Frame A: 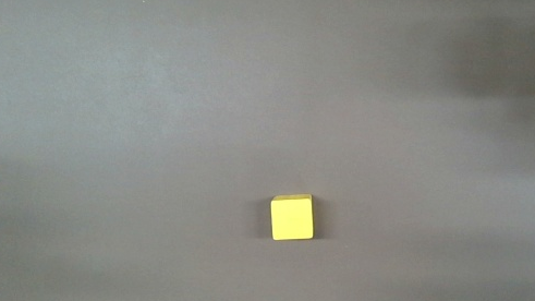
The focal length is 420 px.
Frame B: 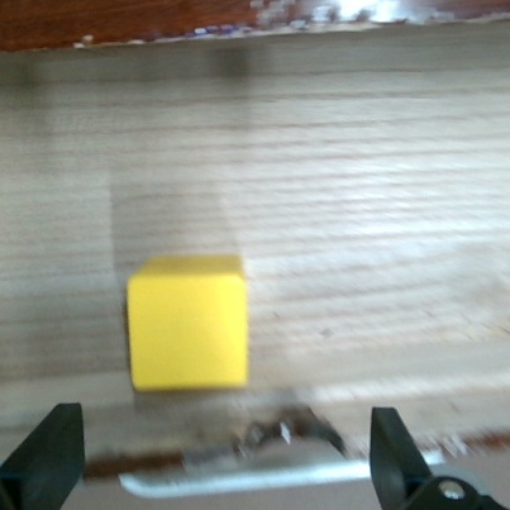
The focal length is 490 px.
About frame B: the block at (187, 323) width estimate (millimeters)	52
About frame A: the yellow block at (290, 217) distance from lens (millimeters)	519
